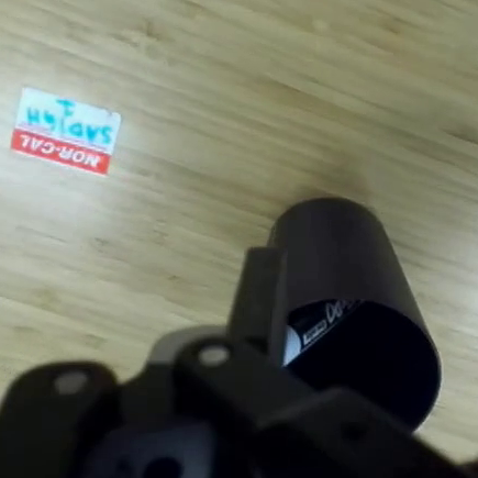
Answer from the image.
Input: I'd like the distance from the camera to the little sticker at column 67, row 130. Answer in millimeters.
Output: Roughly 422 millimeters
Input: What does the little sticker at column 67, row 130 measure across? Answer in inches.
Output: Roughly 1.4 inches
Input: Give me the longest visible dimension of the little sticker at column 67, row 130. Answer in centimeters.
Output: Roughly 5.0 centimeters
